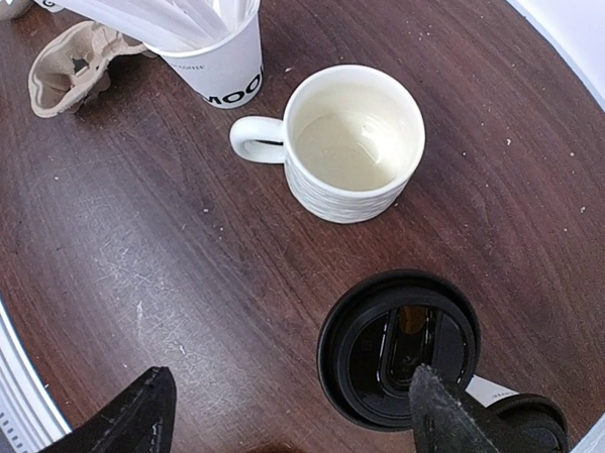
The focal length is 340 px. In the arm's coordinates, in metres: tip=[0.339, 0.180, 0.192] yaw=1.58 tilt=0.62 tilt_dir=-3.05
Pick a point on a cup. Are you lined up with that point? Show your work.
Cup: pixel (347, 140)
Spot straight below the gripper: (305, 319)
Error right in the image: about 0.039 m
Error up in the image: about 0.148 m
Image right, in the arm's axes = (cos(yaw), sin(yaw)) = (cos(1.58), sin(1.58)) = (-0.009, 1.000)
Image up, in the arm's axes = (-sin(yaw), cos(yaw)) = (-1.000, -0.009)
Move = error right * image right + error up * image up = 0.039 * (-0.009, 1.000) + 0.148 * (-1.000, -0.009) = (-0.148, 0.038) m
Target = tip + move = (0.339, 0.180) + (-0.148, 0.038) = (0.191, 0.218) m
Length of the move = sqrt((-0.148)^2 + 0.038^2) = 0.153 m
Lined up (within 0.02 m)? 0.153 >= 0.02, so no
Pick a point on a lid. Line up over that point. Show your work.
Lid: pixel (404, 319)
Spot straight below the gripper: (305, 319)
Error right in the image: about 0.050 m
Error up in the image: about 0.013 m
Image right, in the arm's axes = (cos(yaw), sin(yaw)) = (cos(1.58), sin(1.58)) = (-0.009, 1.000)
Image up, in the arm's axes = (-sin(yaw), cos(yaw)) = (-1.000, -0.009)
Move = error right * image right + error up * image up = 0.050 * (-0.009, 1.000) + 0.013 * (-1.000, -0.009) = (-0.013, 0.050) m
Target = tip + move = (0.339, 0.180) + (-0.013, 0.050) = (0.326, 0.230) m
Length of the move = sqrt((-0.013)^2 + 0.050^2) = 0.052 m
Lined up already (within 0.02 m)? 0.052 >= 0.02, so no
